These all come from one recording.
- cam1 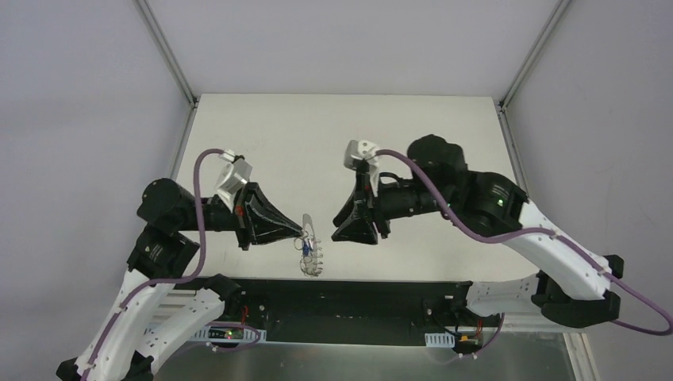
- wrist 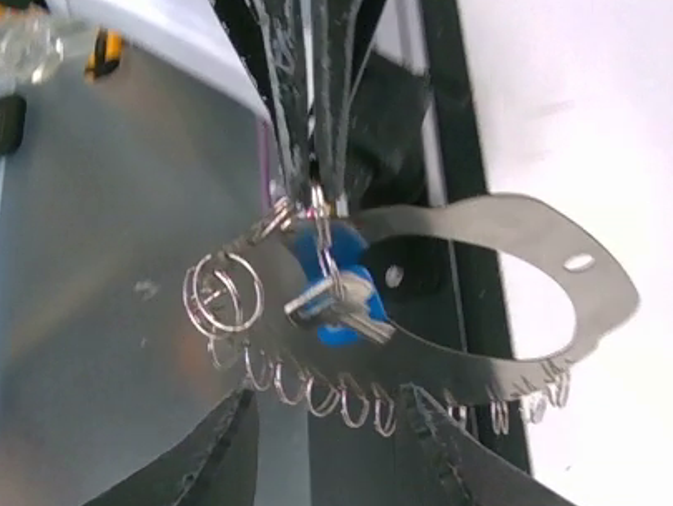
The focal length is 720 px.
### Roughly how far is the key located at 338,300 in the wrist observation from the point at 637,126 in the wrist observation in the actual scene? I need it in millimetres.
Roughly 463 mm.

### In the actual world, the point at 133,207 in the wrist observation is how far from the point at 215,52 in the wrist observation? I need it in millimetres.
Somewhere around 262 mm.

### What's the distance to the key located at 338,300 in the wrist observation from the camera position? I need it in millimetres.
Around 187 mm.

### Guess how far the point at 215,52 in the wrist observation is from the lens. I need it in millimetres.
Roughly 486 mm from the viewpoint.

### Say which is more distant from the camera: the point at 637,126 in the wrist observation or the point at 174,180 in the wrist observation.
The point at 174,180 in the wrist observation is deeper.

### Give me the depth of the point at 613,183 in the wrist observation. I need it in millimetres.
The camera is 557 mm from the point at 613,183 in the wrist observation.

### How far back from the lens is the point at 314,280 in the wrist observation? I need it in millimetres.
Its depth is about 187 mm.

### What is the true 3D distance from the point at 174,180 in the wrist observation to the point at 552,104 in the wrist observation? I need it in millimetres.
Straight line: 350 mm.

